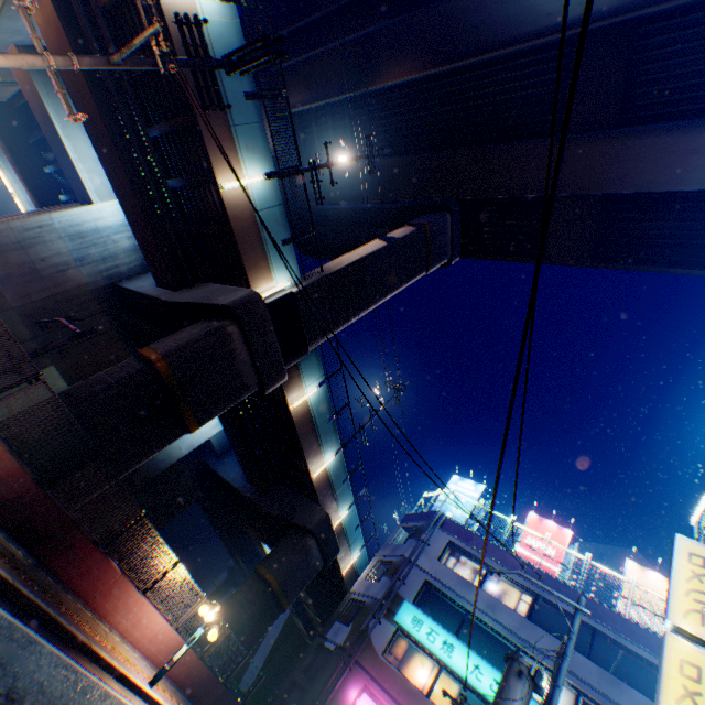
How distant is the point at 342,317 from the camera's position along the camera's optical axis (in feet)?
57.6

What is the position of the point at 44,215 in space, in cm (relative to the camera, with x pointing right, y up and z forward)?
(-1389, 619, 1590)

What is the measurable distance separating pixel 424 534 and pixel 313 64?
32.5 meters

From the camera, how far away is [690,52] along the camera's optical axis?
575 inches

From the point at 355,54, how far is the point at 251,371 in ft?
69.2

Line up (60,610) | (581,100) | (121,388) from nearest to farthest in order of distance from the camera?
(60,610)
(121,388)
(581,100)

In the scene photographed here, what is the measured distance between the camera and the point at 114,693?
8.13 metres

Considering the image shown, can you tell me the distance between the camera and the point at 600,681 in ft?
54.2

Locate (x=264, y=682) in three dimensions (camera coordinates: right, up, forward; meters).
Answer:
(-9.76, -36.76, 39.28)

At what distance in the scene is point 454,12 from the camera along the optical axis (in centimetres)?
1767

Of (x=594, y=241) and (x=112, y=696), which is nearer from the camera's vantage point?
(x=112, y=696)

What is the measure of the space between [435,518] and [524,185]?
846 inches

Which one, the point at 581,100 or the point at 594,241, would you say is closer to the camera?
the point at 581,100

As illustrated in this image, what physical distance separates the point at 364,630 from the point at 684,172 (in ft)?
89.9

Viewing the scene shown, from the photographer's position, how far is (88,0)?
11141 millimetres

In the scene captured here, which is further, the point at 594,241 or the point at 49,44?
the point at 594,241

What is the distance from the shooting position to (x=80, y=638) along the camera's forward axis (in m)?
7.90

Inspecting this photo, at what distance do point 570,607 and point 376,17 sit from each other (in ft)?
112

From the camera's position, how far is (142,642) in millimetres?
11375

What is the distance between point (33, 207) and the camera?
89.0 ft

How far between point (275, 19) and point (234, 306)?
22291 mm

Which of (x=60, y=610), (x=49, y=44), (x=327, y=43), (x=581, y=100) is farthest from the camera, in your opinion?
(x=327, y=43)

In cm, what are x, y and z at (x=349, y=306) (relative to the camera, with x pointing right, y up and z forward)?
(-14, 231, 1781)
